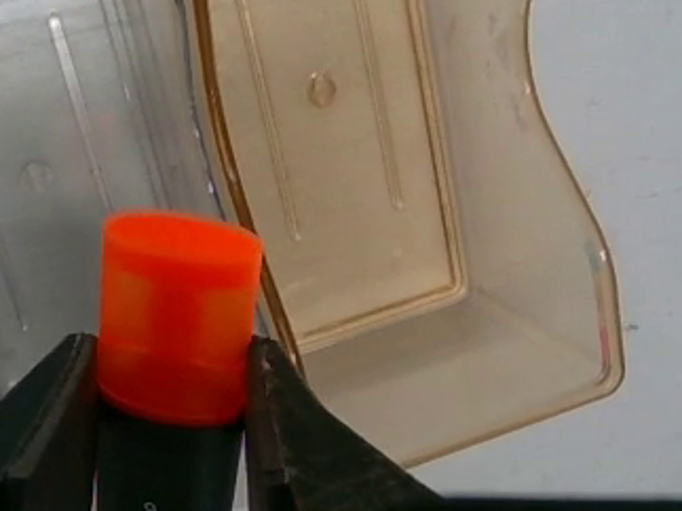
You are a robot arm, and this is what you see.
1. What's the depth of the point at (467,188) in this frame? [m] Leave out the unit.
0.259
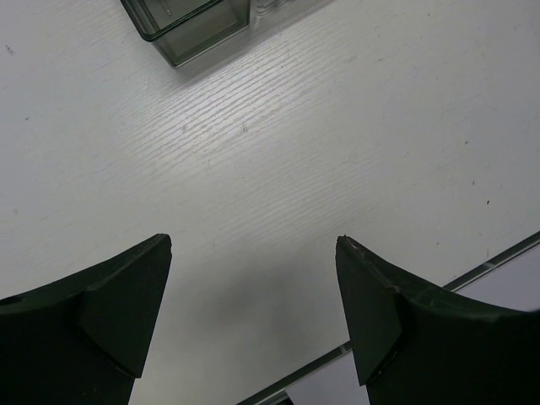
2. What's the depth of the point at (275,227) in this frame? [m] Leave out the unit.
0.277
